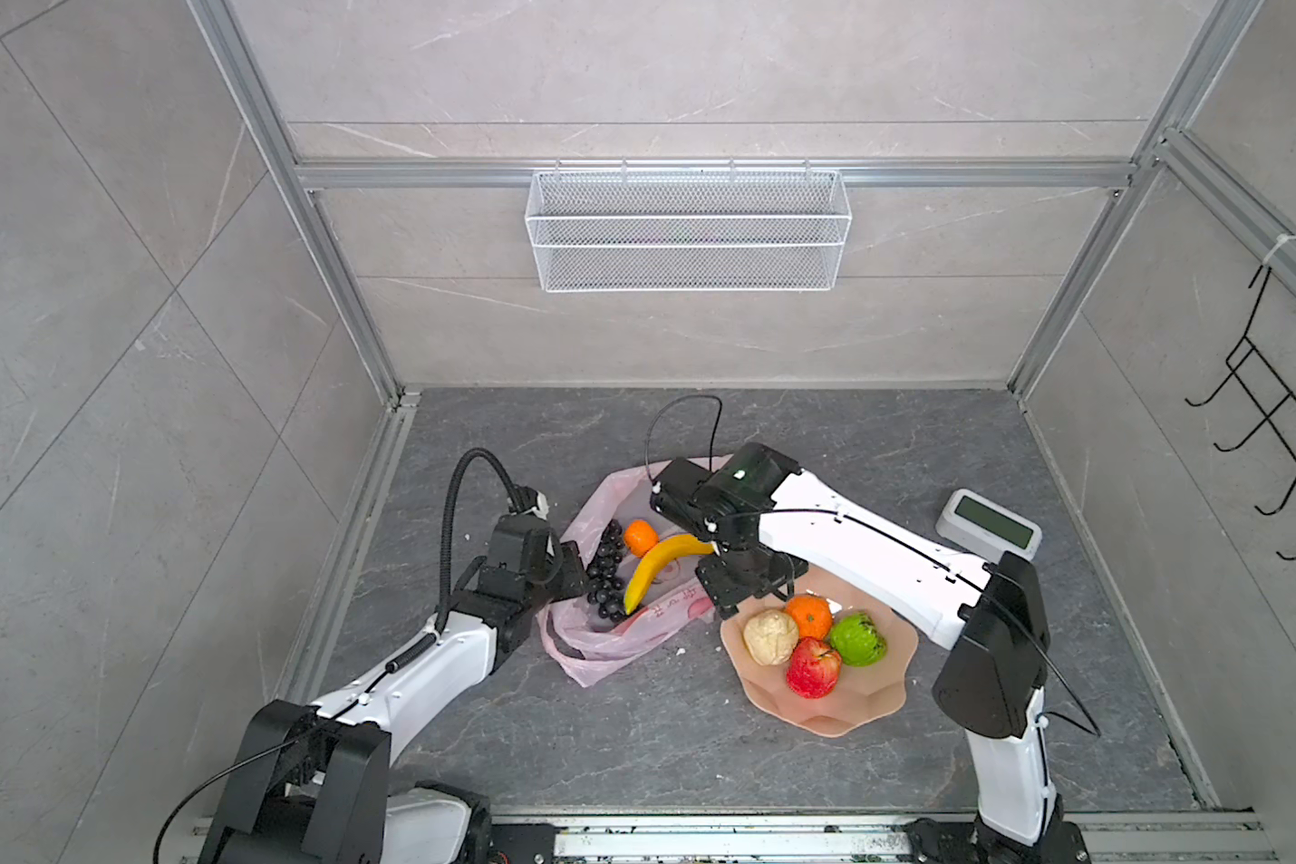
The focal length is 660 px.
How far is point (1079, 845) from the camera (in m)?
0.757
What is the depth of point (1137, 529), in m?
0.982
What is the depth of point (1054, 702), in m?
0.871
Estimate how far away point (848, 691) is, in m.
0.857
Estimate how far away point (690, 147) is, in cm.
92.2
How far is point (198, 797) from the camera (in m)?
0.399
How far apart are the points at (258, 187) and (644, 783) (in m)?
0.929
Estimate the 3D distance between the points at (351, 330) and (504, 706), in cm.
68.0
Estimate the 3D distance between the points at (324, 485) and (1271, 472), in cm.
127.8
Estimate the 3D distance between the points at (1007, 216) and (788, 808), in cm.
89.6
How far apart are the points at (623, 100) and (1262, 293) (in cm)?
79.9
